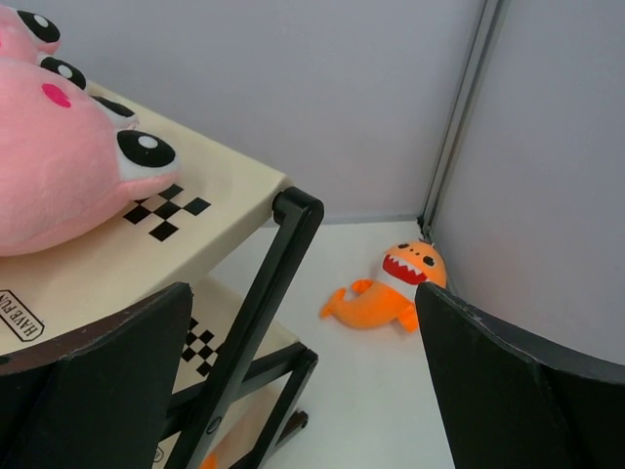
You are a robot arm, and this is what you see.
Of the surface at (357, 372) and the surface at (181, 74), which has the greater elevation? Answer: The surface at (181, 74)
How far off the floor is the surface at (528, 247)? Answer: About 0.192 metres
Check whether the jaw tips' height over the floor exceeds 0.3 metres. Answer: Yes
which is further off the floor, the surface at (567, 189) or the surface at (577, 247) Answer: The surface at (567, 189)
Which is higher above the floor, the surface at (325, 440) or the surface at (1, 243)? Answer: The surface at (1, 243)
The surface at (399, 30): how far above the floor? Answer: About 0.378 metres
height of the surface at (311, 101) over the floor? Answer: About 0.266 metres
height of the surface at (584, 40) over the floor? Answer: About 0.432 metres
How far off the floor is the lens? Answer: About 0.583 metres
